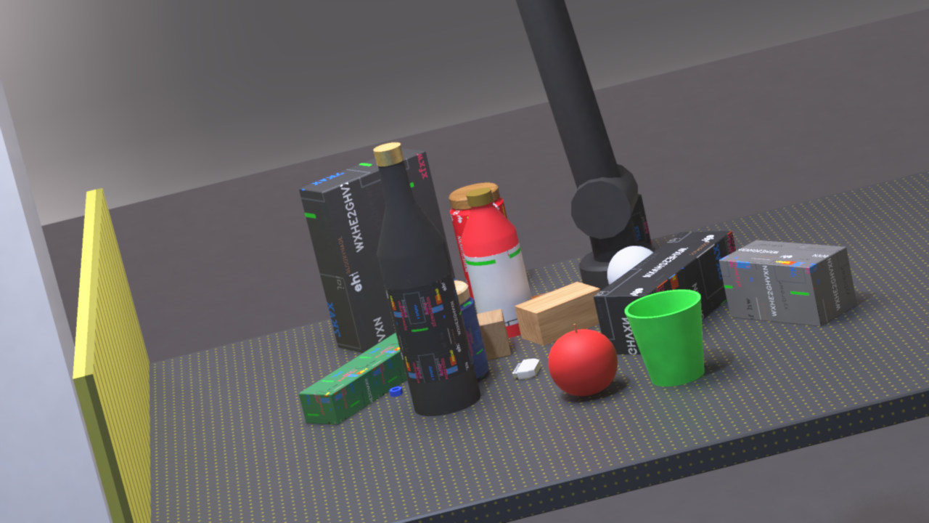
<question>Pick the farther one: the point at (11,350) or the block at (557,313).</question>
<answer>The point at (11,350) is the farther one.</answer>
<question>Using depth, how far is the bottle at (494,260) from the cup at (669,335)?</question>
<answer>Around 0.35 m.</answer>
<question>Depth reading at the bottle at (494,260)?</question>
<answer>That's 3.30 m.</answer>
